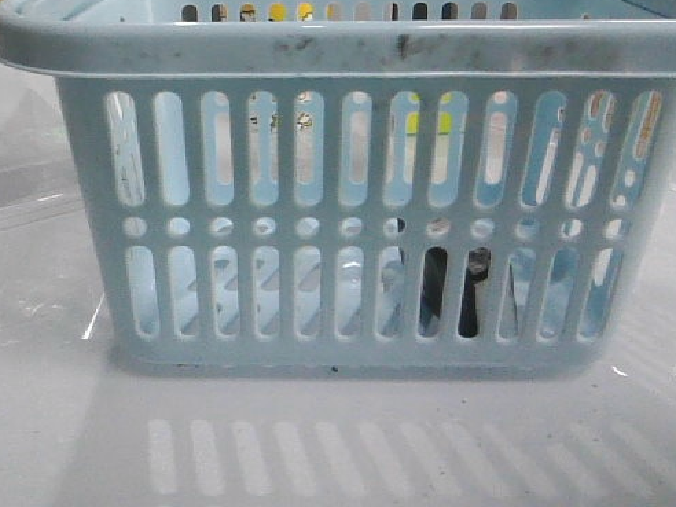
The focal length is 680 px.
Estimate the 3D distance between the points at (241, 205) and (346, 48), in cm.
8.9
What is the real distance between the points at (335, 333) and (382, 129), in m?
0.108
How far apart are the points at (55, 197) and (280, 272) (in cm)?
28.2
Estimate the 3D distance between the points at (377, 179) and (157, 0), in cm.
23.0
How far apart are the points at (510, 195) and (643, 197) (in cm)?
5.9
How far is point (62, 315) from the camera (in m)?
0.390
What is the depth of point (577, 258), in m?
0.303
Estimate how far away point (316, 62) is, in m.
0.242
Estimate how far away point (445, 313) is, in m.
0.317
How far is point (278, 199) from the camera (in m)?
0.291
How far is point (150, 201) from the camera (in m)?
0.291
